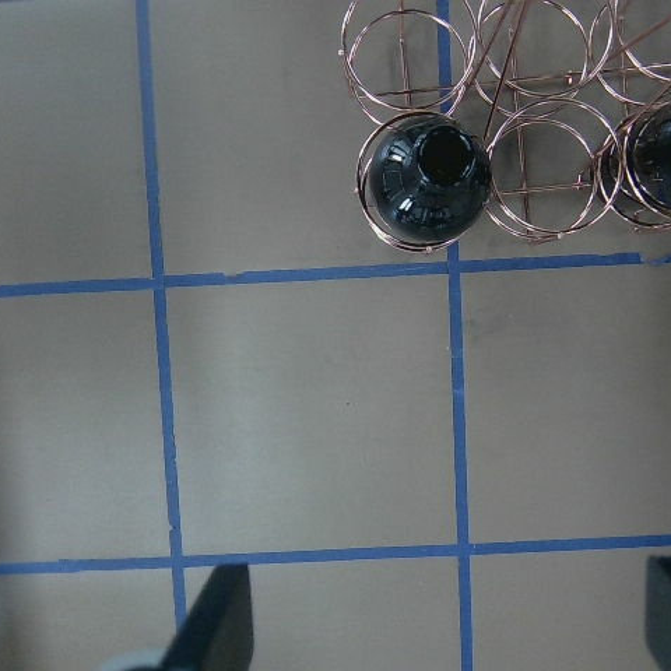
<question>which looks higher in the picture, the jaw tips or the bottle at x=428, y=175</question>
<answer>The bottle at x=428, y=175.</answer>
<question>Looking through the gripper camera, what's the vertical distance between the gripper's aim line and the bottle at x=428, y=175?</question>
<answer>11.6 cm up.</answer>
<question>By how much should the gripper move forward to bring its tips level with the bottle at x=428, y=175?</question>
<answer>12.8 cm.</answer>
